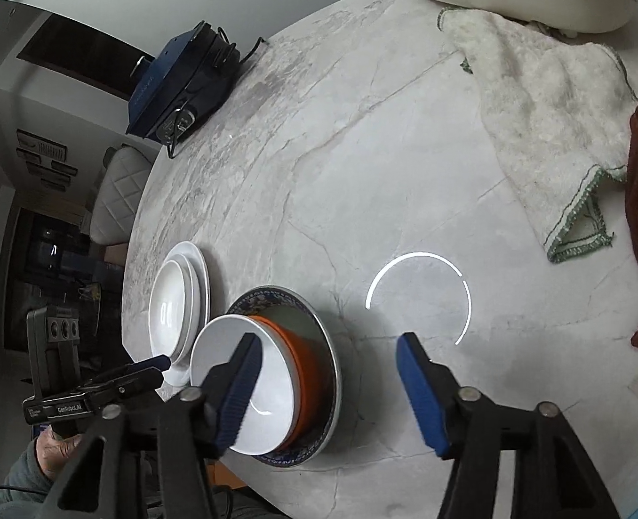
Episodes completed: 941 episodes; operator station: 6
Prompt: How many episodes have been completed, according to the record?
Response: 941 episodes

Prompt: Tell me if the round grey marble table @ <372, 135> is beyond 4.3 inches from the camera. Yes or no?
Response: yes

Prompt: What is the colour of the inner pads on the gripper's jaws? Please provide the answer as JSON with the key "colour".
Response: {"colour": "blue"}

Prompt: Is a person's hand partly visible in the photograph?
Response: Yes, part of a person's hand is visible near the lower left.

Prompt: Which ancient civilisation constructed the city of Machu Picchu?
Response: The Inca civilisation

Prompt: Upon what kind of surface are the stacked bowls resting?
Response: The stacked bowls are resting on a pale grey tabletop with a marble-like pattern.

